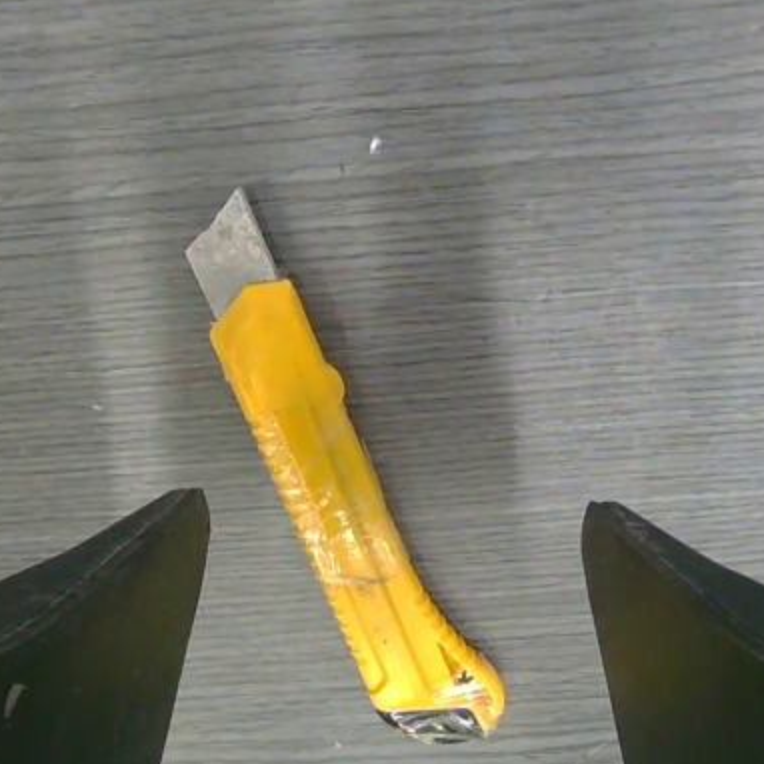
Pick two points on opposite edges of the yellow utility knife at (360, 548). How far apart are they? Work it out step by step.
Actual size ~ 14.3 cm
Edges: (197, 238), (462, 741)
Size in pixels = sqrt((462 - 197)**2 + (741 - 238)**2) = 569 px
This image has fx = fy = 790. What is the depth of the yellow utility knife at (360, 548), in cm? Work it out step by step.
Distance from the camera = focal length * actual size / size in pixels = 790 * 14.3 / 569 = 19.9 cm
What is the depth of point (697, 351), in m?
0.188
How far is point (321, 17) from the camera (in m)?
0.170
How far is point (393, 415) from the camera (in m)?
0.192
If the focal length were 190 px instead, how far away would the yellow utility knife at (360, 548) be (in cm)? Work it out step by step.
Distance from the camera = focal length * actual size / size in pixels = 190 * 14.3 / 569 = 4.8 cm
